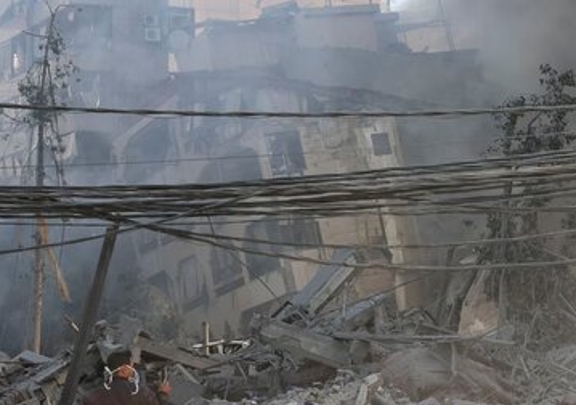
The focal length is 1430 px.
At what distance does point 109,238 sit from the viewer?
41.2 ft

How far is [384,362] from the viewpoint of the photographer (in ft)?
62.5

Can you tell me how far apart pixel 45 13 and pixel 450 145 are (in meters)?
26.2

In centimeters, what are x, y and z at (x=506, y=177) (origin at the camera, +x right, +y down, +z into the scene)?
(174, -20, 1138)

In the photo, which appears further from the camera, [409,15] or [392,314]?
[409,15]

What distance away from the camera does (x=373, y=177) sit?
41.1ft

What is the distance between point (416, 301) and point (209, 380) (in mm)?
13639

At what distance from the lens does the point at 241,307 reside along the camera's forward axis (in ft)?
135

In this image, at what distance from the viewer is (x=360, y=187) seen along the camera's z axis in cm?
1228

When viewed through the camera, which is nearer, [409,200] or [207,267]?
[409,200]

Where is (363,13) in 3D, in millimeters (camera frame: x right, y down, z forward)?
(2484, -6198, 47248)

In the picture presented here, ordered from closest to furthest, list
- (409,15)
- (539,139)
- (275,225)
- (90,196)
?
(90,196)
(539,139)
(275,225)
(409,15)

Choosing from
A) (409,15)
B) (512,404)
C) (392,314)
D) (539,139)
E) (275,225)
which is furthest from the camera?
(409,15)

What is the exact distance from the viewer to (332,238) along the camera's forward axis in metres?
38.7

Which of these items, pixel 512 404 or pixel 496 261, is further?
pixel 496 261

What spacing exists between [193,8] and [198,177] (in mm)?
13245

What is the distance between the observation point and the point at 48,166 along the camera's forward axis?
1735 inches

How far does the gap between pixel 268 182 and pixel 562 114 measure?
20.8 metres

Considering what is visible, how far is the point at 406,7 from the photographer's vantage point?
49.1 metres

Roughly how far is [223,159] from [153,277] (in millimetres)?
5435

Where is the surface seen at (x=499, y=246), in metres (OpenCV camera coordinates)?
(4.01, 0.83, 26.95)

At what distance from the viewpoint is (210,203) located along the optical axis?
1255 cm

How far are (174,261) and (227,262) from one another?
3322 millimetres
